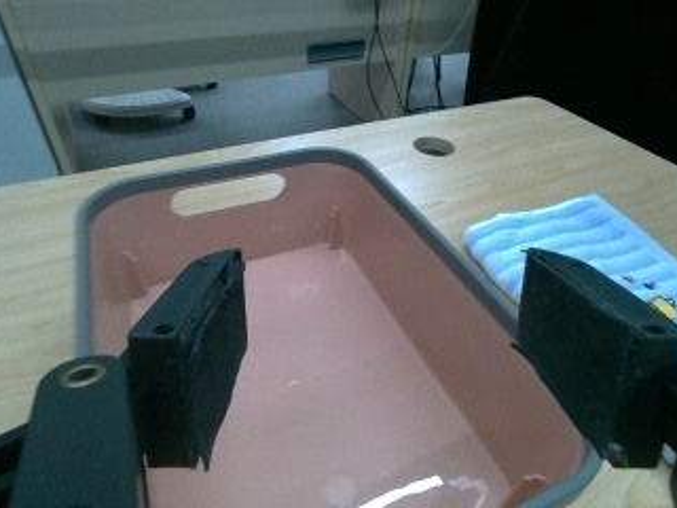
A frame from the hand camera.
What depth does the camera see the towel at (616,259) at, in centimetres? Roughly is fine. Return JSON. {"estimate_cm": 38}
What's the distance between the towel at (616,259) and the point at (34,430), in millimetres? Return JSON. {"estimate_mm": 422}
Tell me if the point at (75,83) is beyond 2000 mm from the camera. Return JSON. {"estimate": false}
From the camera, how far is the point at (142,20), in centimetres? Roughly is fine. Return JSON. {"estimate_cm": 123}
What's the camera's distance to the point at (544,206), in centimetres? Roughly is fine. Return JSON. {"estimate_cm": 46}
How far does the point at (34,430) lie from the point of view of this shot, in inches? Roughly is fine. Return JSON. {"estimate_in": 2}
